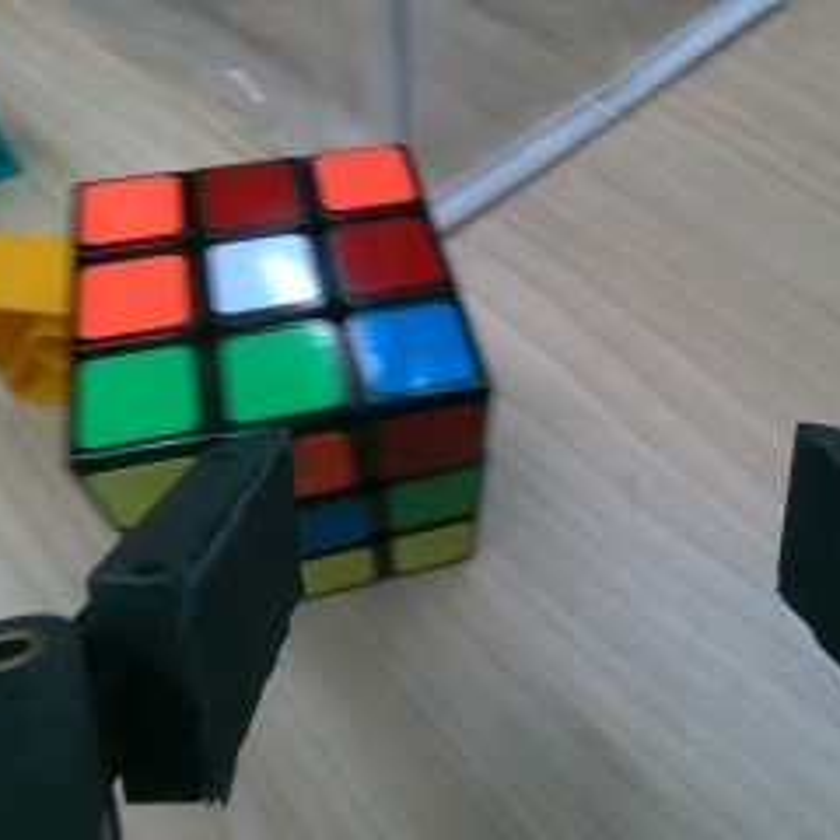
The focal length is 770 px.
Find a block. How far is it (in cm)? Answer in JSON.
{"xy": [8, 288], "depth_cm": 14.1}
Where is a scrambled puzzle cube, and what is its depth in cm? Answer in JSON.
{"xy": [271, 316], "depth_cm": 10.8}
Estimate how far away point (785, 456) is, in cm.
16.9
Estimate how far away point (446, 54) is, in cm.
24.8
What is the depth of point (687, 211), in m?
0.212
